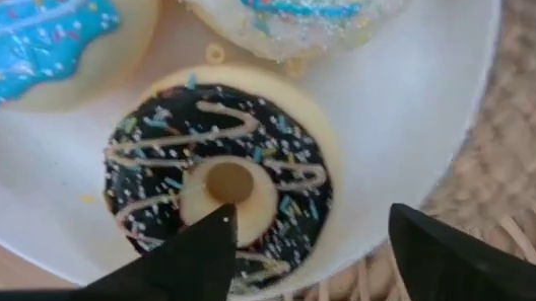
Q1. Relative to the white-sprinkled donut at 290,14, tell me if the white plate at 453,115 is right or left in the image.
A1. right

Q2. Down or up in the picture: which way must the white-sprinkled donut at 290,14 go to end up at the white plate at 453,115?
A2. down

